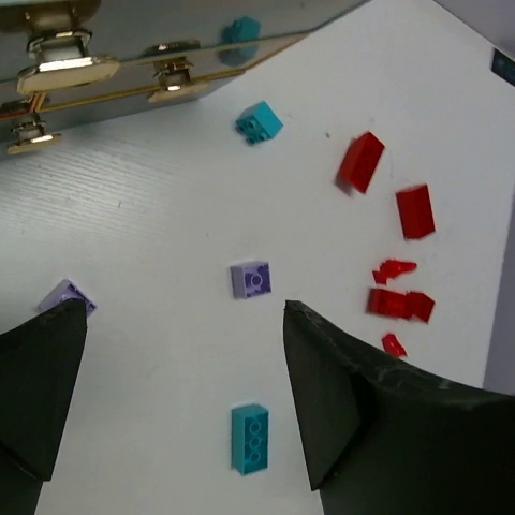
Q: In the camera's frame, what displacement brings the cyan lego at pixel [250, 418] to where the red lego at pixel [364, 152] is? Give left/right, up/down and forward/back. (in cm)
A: right 13.2 / up 28.2 / forward 4.0
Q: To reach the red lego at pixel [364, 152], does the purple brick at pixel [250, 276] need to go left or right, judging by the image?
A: right
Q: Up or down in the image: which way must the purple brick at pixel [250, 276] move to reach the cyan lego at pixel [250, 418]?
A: down
